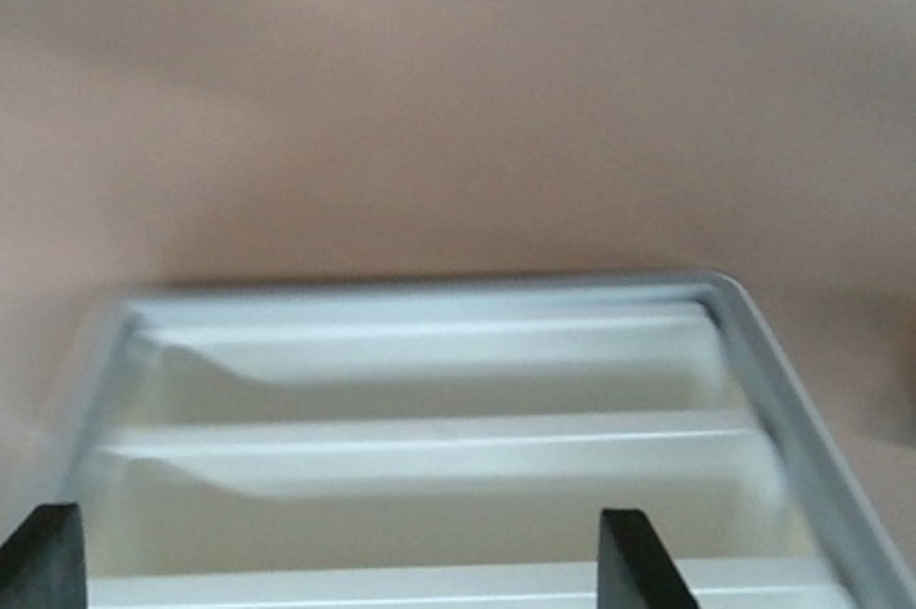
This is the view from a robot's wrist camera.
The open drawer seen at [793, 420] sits 8.8 in from the gripper's fingertips.
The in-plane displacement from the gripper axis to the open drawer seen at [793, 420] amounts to 6.2 in right and 0.9 in down.
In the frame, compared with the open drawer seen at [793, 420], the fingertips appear lower.
